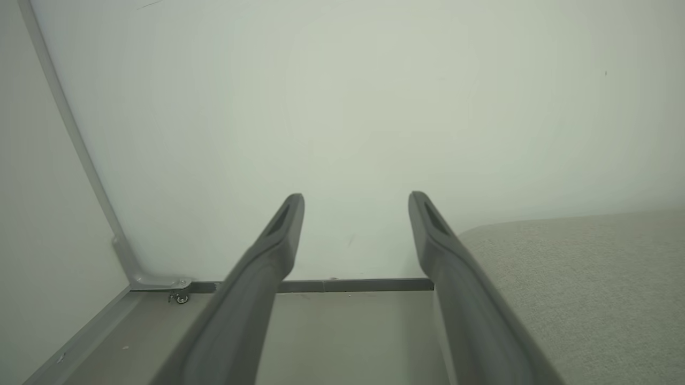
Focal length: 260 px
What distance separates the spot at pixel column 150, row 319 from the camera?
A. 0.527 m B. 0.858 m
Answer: B
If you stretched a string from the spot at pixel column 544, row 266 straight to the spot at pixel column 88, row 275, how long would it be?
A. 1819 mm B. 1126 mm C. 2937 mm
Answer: B
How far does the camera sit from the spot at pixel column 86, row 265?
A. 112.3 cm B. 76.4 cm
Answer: B
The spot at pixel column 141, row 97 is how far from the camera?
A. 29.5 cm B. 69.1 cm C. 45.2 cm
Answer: B
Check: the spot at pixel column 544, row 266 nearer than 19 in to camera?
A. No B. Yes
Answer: B
